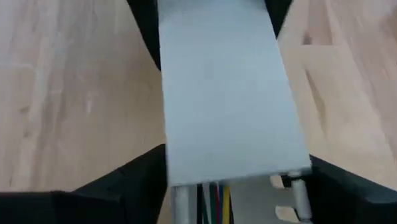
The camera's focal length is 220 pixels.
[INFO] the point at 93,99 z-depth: 142 mm
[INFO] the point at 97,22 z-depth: 167 mm
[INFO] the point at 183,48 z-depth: 95 mm
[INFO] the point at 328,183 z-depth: 66 mm
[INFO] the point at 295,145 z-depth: 75 mm
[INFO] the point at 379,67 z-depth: 181 mm
